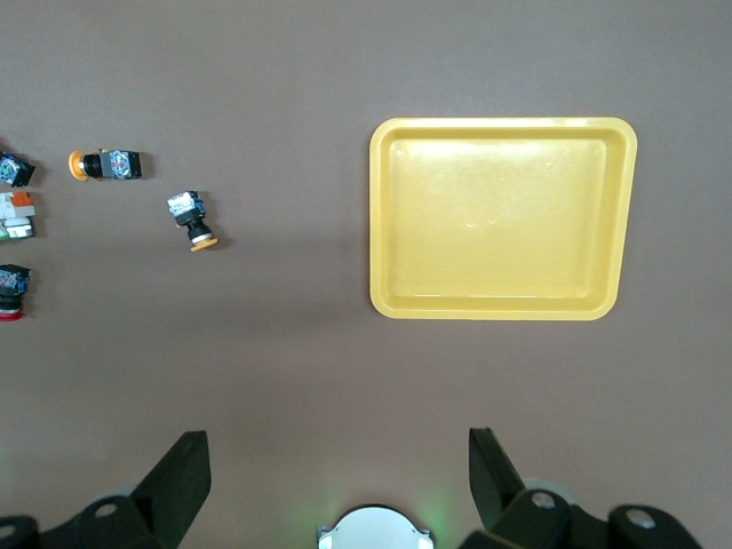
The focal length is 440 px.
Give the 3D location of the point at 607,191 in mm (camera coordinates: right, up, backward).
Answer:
(314, 111, -576)

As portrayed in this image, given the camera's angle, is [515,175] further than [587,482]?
No

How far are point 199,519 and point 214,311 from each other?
378 millimetres

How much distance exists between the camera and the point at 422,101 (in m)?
0.569

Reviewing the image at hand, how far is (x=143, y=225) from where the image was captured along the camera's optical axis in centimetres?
62.9

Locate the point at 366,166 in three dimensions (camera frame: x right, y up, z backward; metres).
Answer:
(-0.003, 0.147, -0.592)

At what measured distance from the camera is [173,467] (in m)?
0.124

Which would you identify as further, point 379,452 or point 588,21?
point 379,452

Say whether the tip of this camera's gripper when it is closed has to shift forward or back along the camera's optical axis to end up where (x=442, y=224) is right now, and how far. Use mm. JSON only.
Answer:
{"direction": "forward", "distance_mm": 442}

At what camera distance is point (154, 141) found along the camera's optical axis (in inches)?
23.61

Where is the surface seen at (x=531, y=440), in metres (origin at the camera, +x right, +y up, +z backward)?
(0.250, -0.253, -0.677)

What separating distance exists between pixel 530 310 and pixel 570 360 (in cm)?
11.0

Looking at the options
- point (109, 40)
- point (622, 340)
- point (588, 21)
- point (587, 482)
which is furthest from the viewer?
point (587, 482)

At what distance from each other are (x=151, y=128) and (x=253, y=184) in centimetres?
15.6

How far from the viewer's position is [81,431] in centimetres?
71.6

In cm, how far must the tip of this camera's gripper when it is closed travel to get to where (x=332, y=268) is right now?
47.2

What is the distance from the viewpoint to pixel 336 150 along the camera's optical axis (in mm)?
590

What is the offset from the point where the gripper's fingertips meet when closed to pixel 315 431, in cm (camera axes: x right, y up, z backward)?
(-7.3, -18.4, -52.9)

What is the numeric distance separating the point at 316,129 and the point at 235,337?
324 millimetres

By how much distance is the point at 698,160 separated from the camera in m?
0.568

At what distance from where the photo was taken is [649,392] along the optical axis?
648mm

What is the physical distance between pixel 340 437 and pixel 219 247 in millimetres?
345

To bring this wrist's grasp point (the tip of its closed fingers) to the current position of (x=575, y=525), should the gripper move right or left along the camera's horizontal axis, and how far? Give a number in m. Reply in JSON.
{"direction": "right", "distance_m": 0.058}

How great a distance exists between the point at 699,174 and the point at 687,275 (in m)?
0.135

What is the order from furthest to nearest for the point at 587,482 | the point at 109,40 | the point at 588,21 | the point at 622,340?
the point at 587,482 → the point at 622,340 → the point at 109,40 → the point at 588,21

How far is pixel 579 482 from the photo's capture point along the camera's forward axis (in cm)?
69.1

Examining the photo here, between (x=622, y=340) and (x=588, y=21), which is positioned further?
(x=622, y=340)
